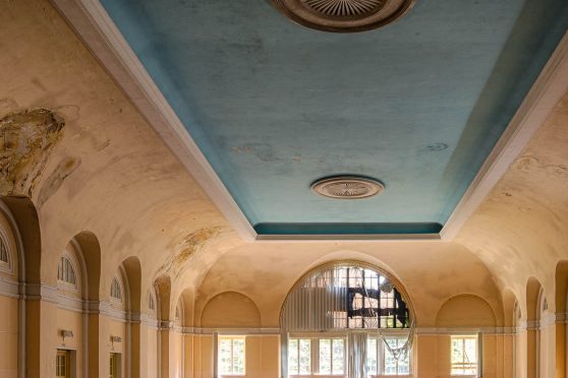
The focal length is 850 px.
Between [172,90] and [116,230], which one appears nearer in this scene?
[172,90]

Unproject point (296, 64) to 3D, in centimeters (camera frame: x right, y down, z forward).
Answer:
(22, -209, 1447)

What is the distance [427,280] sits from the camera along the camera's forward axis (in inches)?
1386

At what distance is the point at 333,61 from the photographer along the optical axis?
14.3 meters

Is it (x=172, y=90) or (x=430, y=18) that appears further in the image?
(x=172, y=90)

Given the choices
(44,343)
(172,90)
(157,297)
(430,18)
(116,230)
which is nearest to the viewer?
(430,18)

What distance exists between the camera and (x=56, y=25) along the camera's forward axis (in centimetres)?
1216

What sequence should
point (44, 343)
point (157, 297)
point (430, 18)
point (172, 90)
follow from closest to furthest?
point (430, 18)
point (172, 90)
point (44, 343)
point (157, 297)

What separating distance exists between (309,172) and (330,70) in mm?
7741

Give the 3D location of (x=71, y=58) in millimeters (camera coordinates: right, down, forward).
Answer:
(-3220, -1981, 13304)

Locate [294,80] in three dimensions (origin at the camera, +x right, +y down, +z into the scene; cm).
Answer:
(20, -192, 1529)

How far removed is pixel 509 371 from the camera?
35.3 m

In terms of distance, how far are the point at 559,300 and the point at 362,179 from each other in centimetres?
866

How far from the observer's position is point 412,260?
33872mm

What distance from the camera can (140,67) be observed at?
1409cm

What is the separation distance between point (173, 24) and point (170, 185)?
9398mm

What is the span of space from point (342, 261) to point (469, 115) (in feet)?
66.2

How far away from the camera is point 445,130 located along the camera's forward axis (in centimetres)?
1829

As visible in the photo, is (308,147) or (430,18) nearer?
(430,18)

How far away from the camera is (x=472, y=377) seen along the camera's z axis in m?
35.7

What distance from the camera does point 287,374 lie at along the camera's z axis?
3667 centimetres

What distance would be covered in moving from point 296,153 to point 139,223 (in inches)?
235

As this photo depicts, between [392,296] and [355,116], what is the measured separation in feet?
67.7
